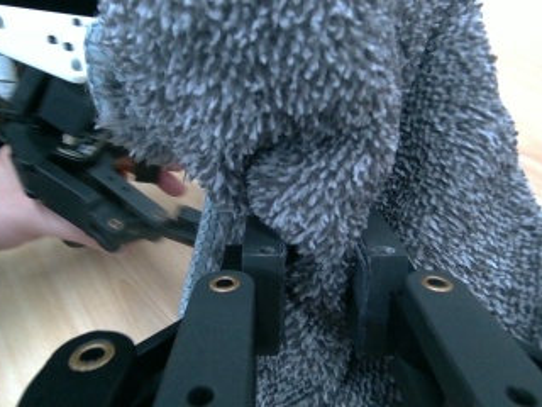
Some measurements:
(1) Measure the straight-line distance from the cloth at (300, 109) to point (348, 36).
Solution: Approximately 16 mm.
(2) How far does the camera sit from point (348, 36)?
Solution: Approximately 67 mm.
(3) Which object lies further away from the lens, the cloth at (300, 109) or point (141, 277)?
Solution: Point (141, 277).
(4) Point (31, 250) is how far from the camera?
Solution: Approximately 340 mm.
